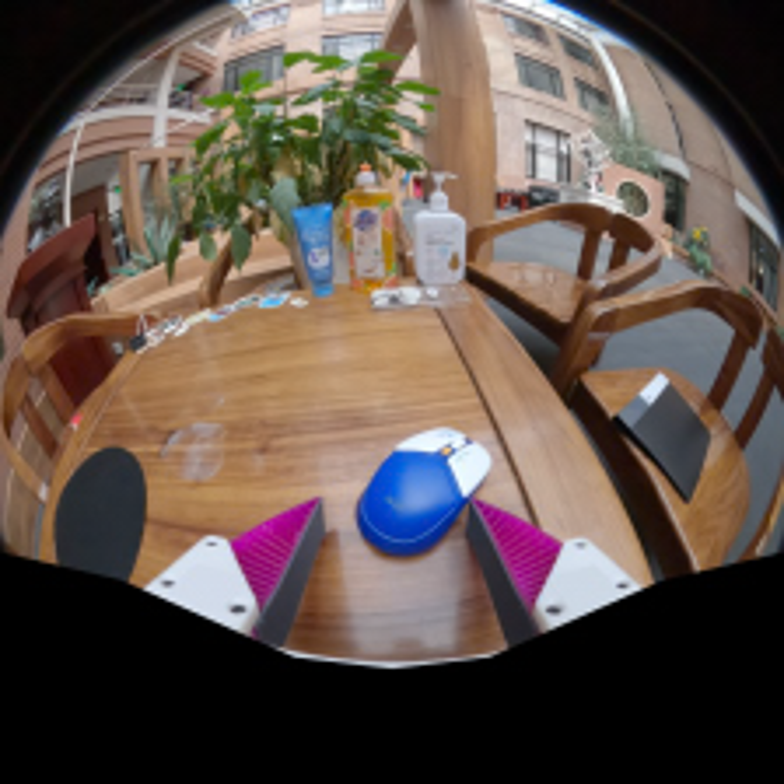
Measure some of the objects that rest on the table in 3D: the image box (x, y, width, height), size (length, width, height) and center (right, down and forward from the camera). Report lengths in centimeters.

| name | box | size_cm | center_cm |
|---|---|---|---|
| blue and white computer mouse | [357, 427, 133, 129] | [10.0, 5.6, 4.0] | [2.4, 6.4, 19.4] |

